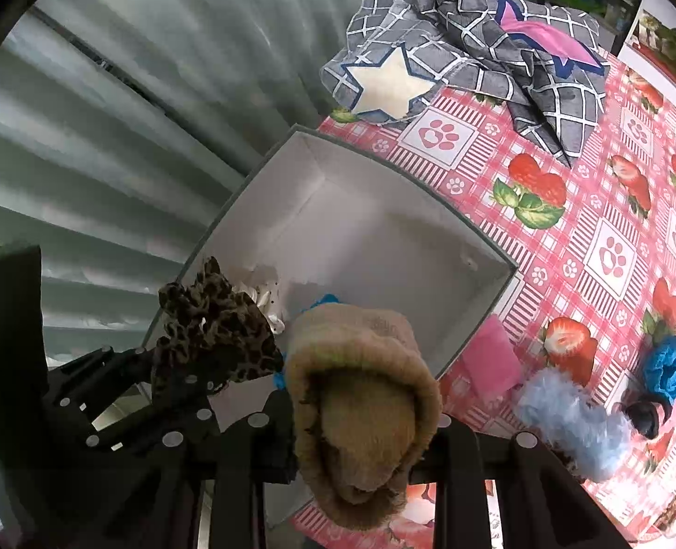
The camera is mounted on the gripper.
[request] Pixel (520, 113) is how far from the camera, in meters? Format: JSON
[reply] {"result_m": 0.252}
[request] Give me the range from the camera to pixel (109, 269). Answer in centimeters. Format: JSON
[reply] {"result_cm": 53.8}
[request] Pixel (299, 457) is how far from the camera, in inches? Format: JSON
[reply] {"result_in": 2.7}
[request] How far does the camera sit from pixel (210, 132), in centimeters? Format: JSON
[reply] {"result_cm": 58.3}
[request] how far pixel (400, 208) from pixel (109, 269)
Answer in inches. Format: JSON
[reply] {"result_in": 26.9}
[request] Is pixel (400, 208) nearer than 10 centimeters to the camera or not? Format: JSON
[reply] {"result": false}
